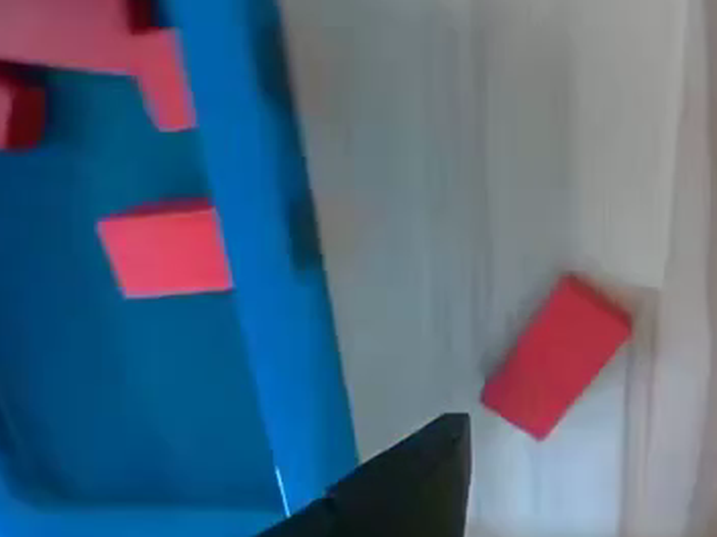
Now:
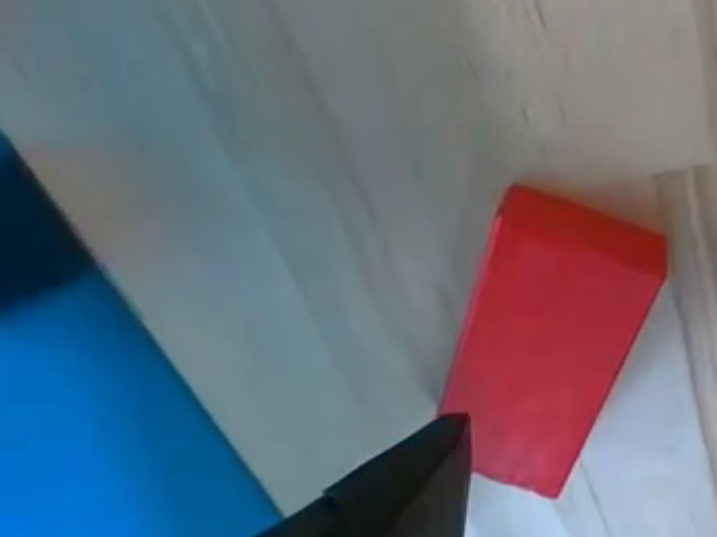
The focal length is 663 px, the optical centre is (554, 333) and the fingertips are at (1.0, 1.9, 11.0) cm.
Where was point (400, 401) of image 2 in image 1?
[463, 376]
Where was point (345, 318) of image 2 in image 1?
[452, 320]
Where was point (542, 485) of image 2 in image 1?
[535, 433]
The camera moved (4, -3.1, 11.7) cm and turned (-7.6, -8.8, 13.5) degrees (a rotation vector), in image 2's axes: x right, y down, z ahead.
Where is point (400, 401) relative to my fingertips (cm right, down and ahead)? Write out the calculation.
In image 1: (463, 376)
Lens distortion: small
With the camera's turn undone = (463, 376) rotated by (7.6, 8.8, -13.5) degrees = (567, 297)
Shift in x = 567 - 400 = 167 px
Pixels from centre = 567 - 554 = 13 px
Depth = (focal length * move right - pixels from centre * move ahead) / shift = (663 * 4 - 13 * 11.7) / 167 = (2652 - 152.1) / 167 = 2499.9 / 167 = 15.0 cm
Right of the camera = (x - centre x) * depth / focal length = (400 - 554) * 15.0 / 663 = -3.5 cm
Down from the camera = (y - centre y) * depth / focal length = (401 - 333) * 15.0 / 663 = 1.5 cm
Offset = (right, down, depth) - fingertips = (-3.5, 1.5, 15.0) - (1.0, 1.9, 11.0) = (-4.5, -0.4, 4.0) cm
Between the fingers? no
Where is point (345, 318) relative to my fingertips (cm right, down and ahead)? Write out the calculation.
In image 1: (452, 320)
Lens distortion: small
With the camera's turn undone = (452, 320) rotated by (7.6, 8.8, -13.5) degrees = (543, 245)
Shift in x = 543 - 345 = 198 px
Pixels from centre = 543 - 554 = -11 px
Depth = (focal length * move right - pixels from centre * move ahead) / shift = (663 * 4 - (-11) * 11.7) / 198 = (2652 - (-128.7)) / 198 = 2780.7 / 198 = 14.0 cm
Right of the camera = (x - centre x) * depth / focal length = (345 - 554) * 14.0 / 663 = -4.4 cm
Down from the camera = (y - centre y) * depth / focal length = (318 - 333) * 14.0 / 663 = -0.3 cm
Offset = (right, down, depth) - fingertips = (-4.4, -0.3, 14.0) - (1.0, 1.9, 11.0) = (-5.4, -2.2, 3.0) cm
Between the fingers? no
